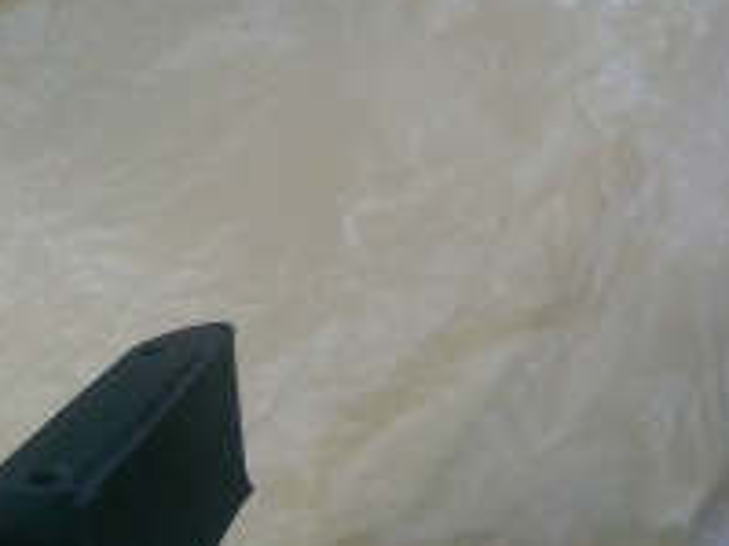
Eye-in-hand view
Check which of the bag at pixel (390, 196) and the point at (170, 382) is farther from the camera.
Options: the point at (170, 382) | the bag at pixel (390, 196)
the bag at pixel (390, 196)
Is the point at (404, 45) or is the point at (82, 287) the farther one from the camera?
Options: the point at (82, 287) | the point at (404, 45)
the point at (404, 45)
20 in — is the point at (426, 192) closer than that to the camera?
Options: Yes | No
Yes
Give me the depth of the point at (470, 31).
Options: 3.9 in | 8.5 in
8.5 in
How far is the point at (386, 324) from where the picture was taken?
Options: 6.4 in | 10.8 in
6.4 in
What's the z-distance of the point at (533, 199) from the camera?
Options: 10.7 in | 7.0 in
7.0 in
What's the length of the vector from the point at (386, 324) to the bag at pixel (390, 196)?
Options: 1.4 in | 0.7 in
1.4 in
